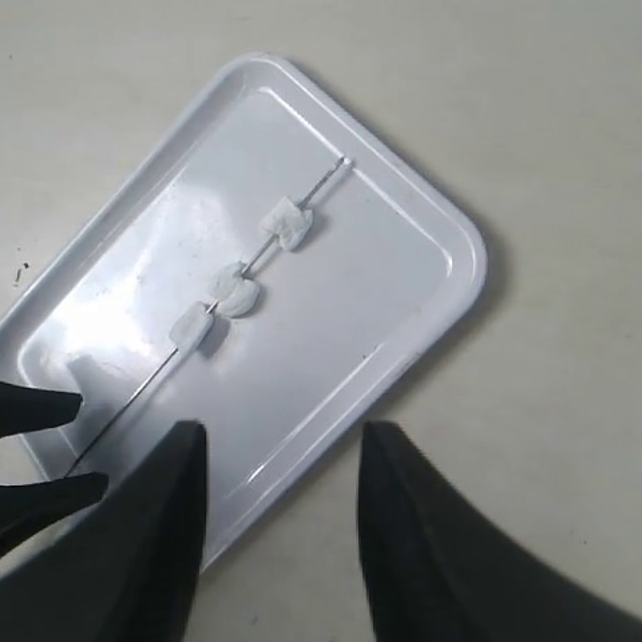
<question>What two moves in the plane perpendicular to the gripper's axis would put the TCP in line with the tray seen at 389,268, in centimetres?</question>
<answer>5.3 to the right; 2.9 down</answer>
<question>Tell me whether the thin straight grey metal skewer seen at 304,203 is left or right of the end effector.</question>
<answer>right</answer>
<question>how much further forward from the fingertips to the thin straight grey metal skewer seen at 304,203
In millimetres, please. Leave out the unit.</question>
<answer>238</answer>
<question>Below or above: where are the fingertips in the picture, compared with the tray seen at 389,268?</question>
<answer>below</answer>
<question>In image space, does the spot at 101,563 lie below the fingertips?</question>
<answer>yes</answer>
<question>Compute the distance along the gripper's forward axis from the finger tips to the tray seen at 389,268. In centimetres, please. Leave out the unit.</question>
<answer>20.3</answer>
